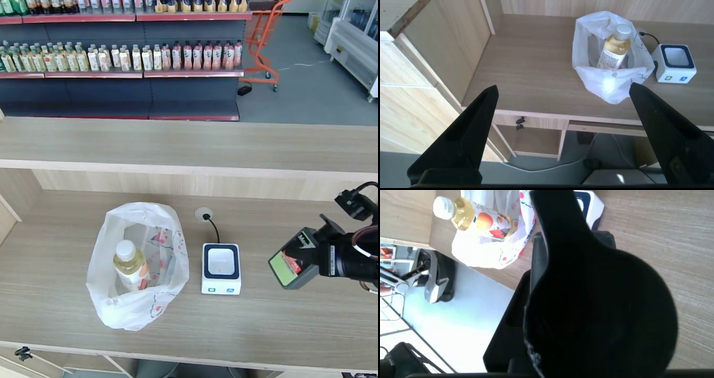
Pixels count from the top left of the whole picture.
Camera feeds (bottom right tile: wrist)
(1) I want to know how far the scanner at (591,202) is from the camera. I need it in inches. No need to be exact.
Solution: Roughly 11 in
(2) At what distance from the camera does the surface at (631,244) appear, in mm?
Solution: Roughly 310 mm
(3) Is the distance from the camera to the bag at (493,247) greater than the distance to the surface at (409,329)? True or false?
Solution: False
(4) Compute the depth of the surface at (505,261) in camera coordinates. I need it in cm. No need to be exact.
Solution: Roughly 42 cm
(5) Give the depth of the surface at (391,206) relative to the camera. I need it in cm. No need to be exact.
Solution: Roughly 59 cm
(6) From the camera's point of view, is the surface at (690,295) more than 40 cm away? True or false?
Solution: False
